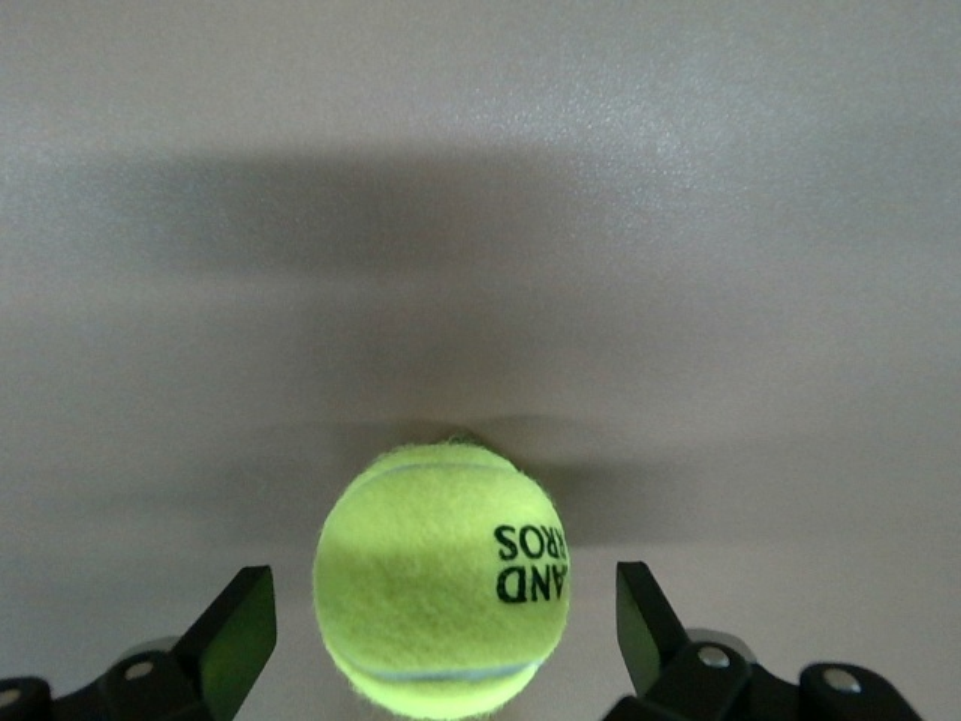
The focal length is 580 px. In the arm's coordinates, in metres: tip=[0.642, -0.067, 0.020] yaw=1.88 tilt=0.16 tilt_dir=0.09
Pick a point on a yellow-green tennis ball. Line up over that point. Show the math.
Yellow-green tennis ball: pixel (442, 579)
Spot straight below the gripper: (446, 574)
Offset right in the image ≈ 0.002 m
Offset up in the image ≈ 0.022 m
Image right, in the arm's axes = (cos(yaw), sin(yaw)) = (cos(1.88), sin(1.88)) = (-0.304, 0.953)
Image up, in the arm's axes = (-sin(yaw), cos(yaw)) = (-0.953, -0.304)
Move = offset right × image right + offset up × image up = 0.002 × (-0.304, 0.953) + 0.022 × (-0.953, -0.304) = (-0.022, -0.005) m
New position = tip + move = (0.642, -0.067) + (-0.022, -0.005) = (0.620, -0.072) m
Distance to move = √((-0.022)² + (-0.005)²) = 0.023 m
Lined up before the move (within 0.02 m)? 0.023 ≥ 0.02, so no
